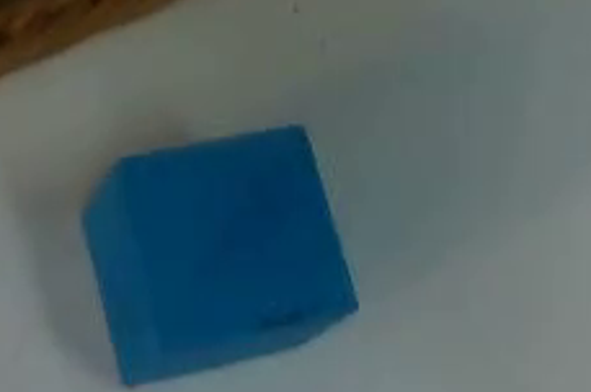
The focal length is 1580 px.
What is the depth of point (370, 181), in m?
0.439
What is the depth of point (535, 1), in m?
0.474
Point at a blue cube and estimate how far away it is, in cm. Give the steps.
Location: (212, 235)
Edge pixels: (99, 280), (332, 221)
Apparent size = √((332 - 99)² + (280 - 221)²) = 240 px
Physical size ≈ 6.1 cm
Distance = focal length · physical size / apparent size = 1580 · 6.1 / 240 = 40.2 cm
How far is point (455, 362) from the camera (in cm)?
42.6
